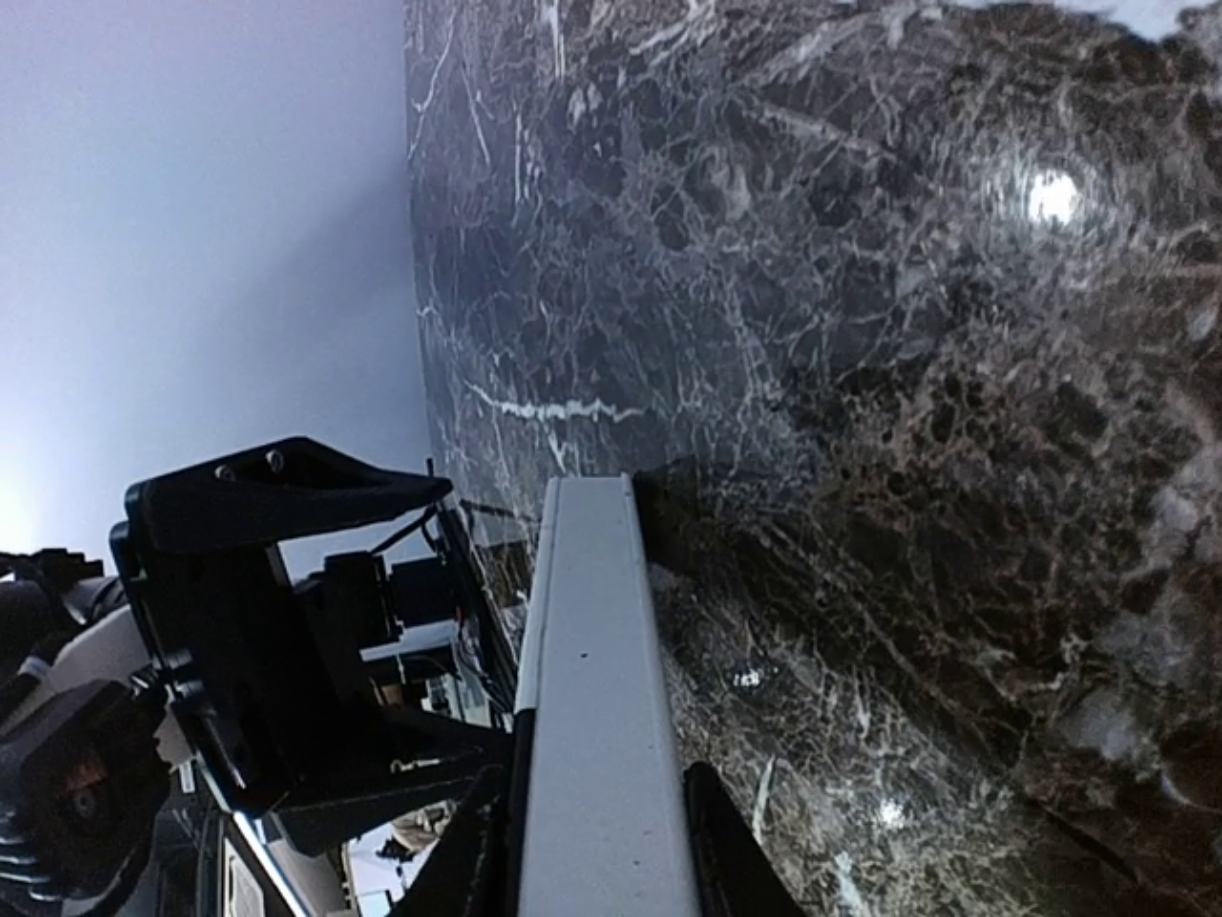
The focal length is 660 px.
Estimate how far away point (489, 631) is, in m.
0.515
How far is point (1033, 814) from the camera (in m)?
0.070
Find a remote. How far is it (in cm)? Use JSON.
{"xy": [592, 707], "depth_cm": 9.6}
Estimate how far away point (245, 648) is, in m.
0.171
